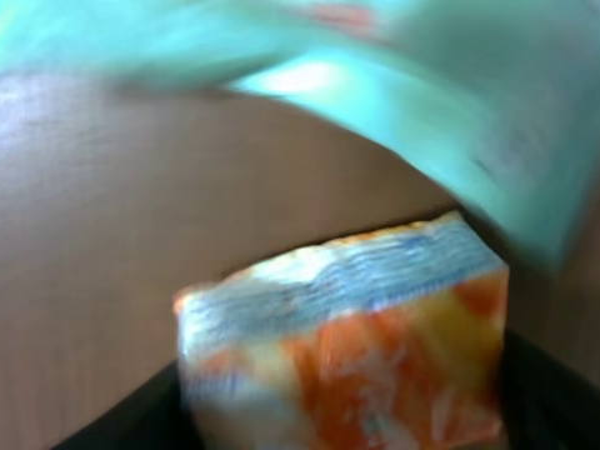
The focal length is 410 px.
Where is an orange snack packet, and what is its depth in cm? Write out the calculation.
Position in the image: (341, 341)
Edges: (180, 339), (502, 329)
Size in the image = sqrt((502 - 180)^2 + (339 - 329)^2) = 322 px
Actual size ≈ 6.5 cm
Distance from the camera = focal length * actual size / size in the image = 410 * 6.5 / 322 = 8.3 cm
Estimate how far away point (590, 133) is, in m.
0.11
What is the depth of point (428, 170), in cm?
10.0
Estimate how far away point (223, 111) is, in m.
0.09
